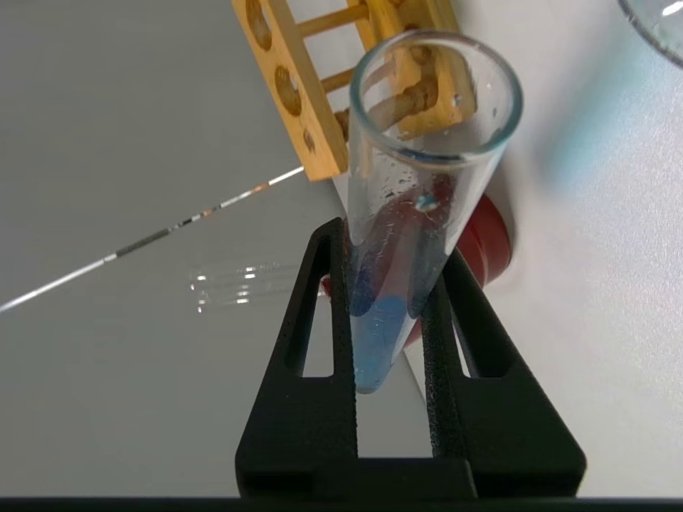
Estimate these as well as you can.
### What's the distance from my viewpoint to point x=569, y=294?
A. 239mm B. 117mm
A

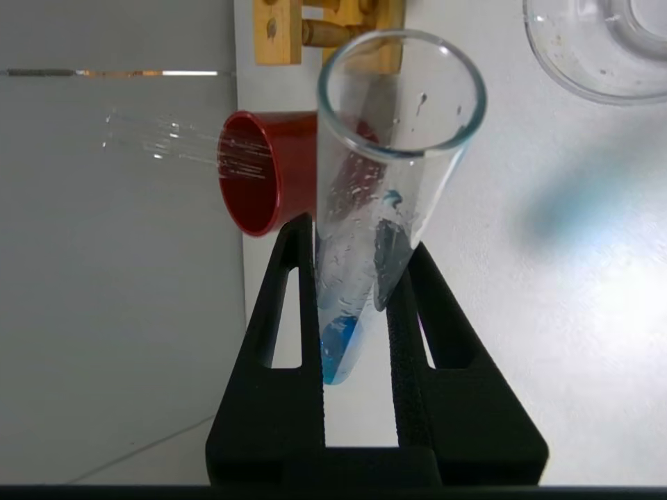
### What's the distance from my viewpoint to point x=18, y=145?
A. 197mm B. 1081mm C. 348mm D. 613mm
C

